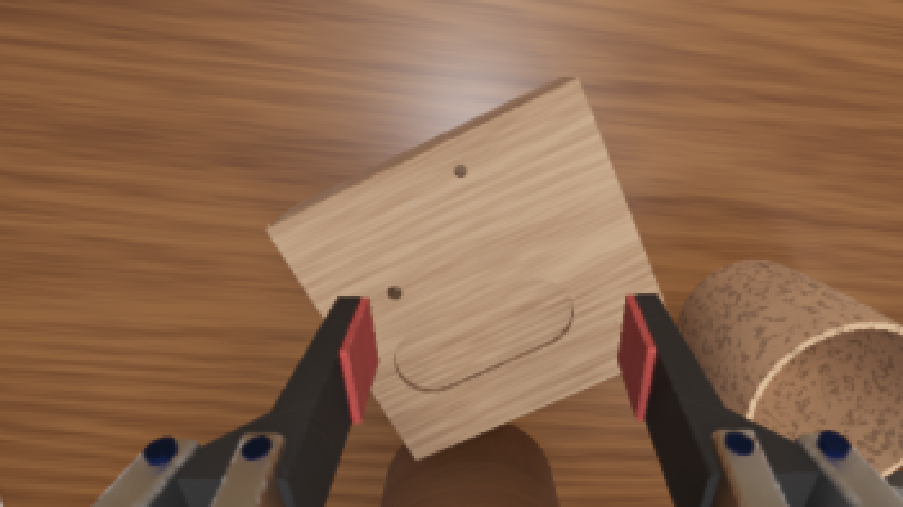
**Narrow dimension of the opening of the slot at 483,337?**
~3.0 centimetres

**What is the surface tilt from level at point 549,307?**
~0°

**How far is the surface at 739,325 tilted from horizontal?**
~88°

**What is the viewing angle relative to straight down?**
~19°

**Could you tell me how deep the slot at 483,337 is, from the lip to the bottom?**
~0.3 centimetres

